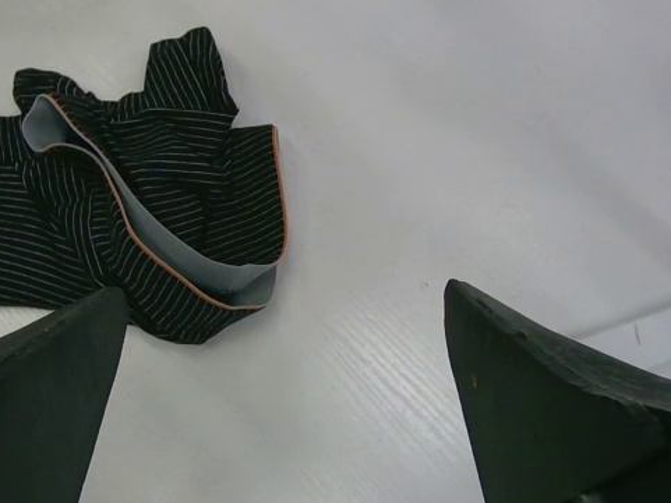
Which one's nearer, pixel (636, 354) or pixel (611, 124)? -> Pixel (636, 354)
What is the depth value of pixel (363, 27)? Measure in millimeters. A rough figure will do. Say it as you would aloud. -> Three hundred ninety-one millimetres
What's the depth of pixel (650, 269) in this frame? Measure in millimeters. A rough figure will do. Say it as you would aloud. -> Three hundred seventy-six millimetres
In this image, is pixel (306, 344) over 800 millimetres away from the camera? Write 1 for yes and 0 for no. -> 0
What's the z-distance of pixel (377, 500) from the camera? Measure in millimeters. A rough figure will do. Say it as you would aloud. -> Three hundred twenty-seven millimetres
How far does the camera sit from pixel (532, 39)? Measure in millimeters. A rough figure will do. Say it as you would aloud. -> Four hundred four millimetres
